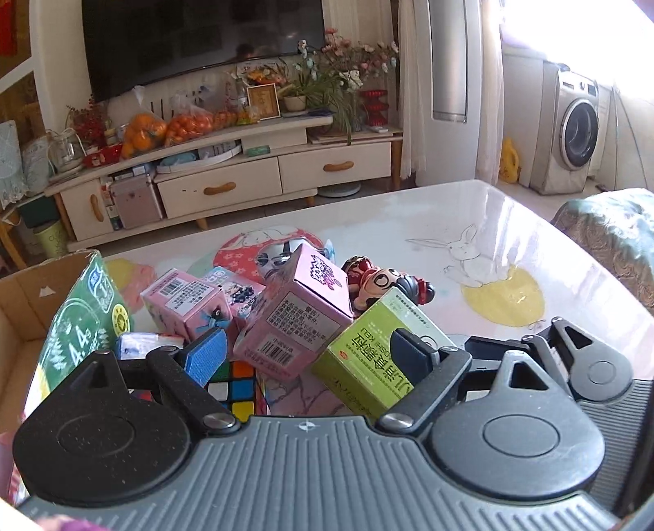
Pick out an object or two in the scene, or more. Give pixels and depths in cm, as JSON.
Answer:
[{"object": "table", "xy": [511, 228], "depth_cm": 33.9}]

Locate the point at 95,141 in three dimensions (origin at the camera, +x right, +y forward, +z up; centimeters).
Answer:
(-100.5, 108.0, 55.4)

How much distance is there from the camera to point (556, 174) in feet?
4.237

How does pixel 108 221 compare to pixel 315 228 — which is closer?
pixel 315 228

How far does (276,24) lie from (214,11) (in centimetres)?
29.5

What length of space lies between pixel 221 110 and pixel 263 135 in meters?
0.223

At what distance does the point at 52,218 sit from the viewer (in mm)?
1085

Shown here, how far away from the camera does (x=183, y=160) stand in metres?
1.179

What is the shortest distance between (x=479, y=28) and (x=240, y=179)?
1.207 m

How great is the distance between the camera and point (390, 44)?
3.803 feet

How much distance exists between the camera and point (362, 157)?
4.135ft

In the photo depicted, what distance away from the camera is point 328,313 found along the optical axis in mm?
133

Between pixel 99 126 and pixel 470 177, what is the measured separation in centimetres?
173.9

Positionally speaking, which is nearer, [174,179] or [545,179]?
[174,179]

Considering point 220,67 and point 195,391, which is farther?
point 220,67

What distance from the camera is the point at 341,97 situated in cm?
119.8

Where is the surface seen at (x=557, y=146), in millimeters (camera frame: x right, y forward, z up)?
(1350, 1192, 628)

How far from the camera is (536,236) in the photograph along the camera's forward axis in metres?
0.319
